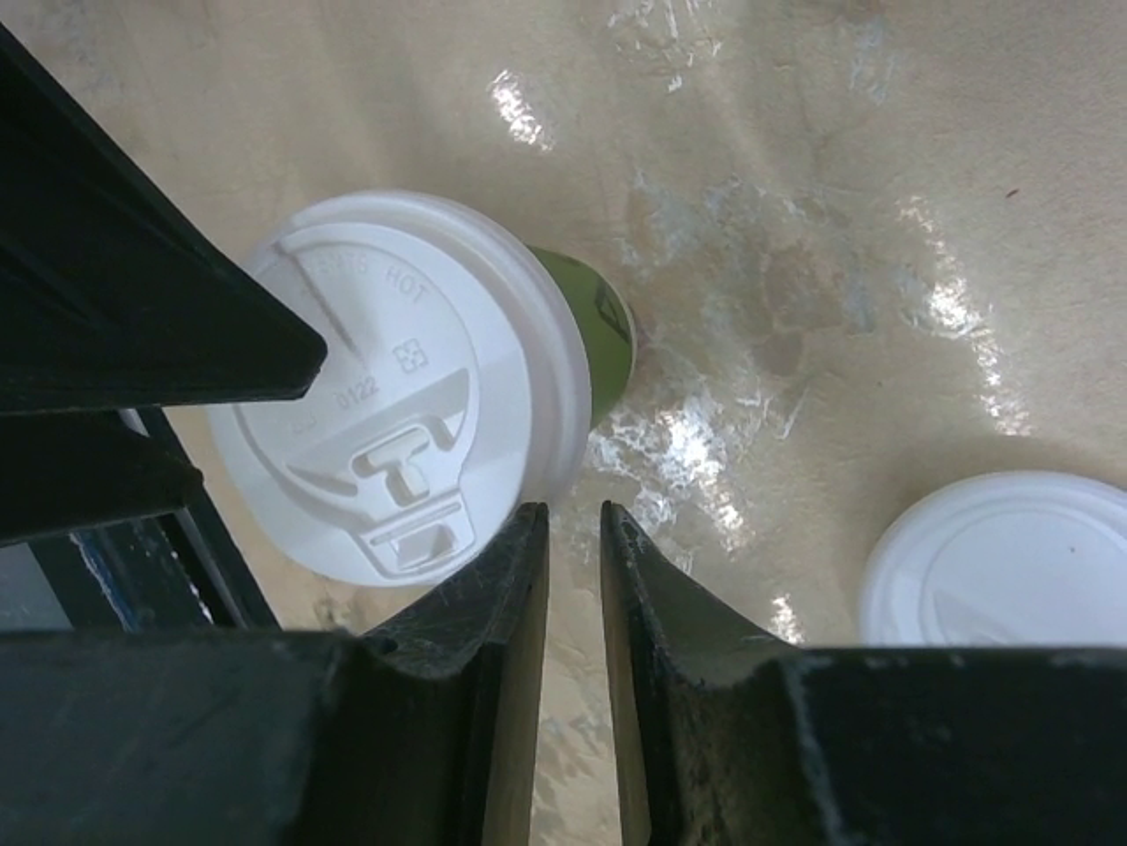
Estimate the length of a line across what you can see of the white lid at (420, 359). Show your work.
Physical size ≈ 8.4 cm
Endpoints: (242, 490), (542, 271)
Apparent size = √((542 − 242)² + (490 − 271)²) = 371 px
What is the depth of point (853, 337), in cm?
22.1
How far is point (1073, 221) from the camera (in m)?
0.193
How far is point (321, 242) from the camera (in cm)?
14.1
